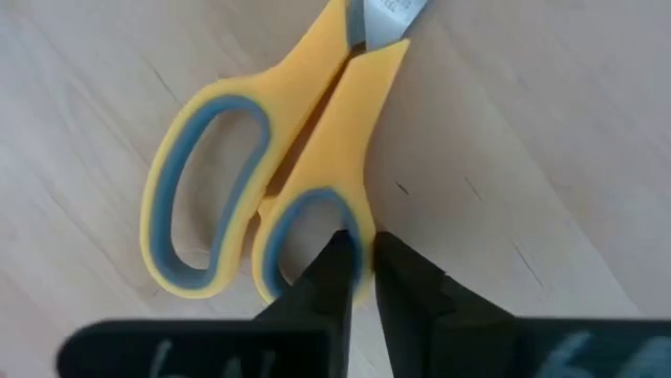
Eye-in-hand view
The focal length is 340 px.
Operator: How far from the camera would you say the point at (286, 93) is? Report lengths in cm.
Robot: 8.4 cm.
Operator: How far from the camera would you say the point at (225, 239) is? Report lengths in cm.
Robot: 9.4 cm.
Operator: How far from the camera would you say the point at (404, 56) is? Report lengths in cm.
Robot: 8.2 cm.
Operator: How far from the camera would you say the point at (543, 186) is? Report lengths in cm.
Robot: 8.6 cm.
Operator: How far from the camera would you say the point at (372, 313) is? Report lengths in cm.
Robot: 10.5 cm.
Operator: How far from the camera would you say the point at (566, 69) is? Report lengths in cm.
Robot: 7.8 cm.
